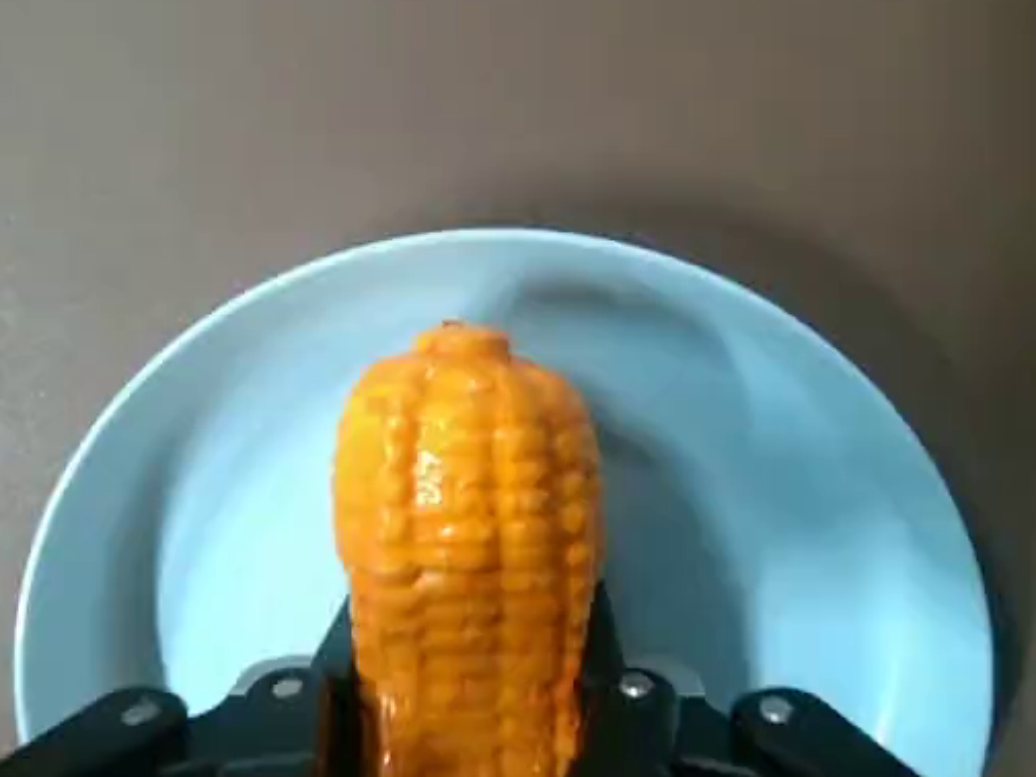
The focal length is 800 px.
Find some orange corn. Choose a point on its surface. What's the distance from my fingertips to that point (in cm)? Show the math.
Where the fingertips would meet: pixel (483, 613), depth ~ 15.6 cm
Orange corn: pixel (467, 486), depth ~ 11.2 cm
Ahead = object depth - fingertip depth = 11.2 - 15.6 = -4.4 cm
Right of the fingertips ~ 0.0 cm
Down from the fingertips ~ -3.3 cm
Straight-line distance = sqrt(ahead**2 + right**2 + down**2) = sqrt((-4.4)**2 + 0.0**2 + (-3.3)**2) = 5.5 cm
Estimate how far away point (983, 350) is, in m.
0.155
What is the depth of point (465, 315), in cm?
15.2
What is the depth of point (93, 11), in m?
0.146
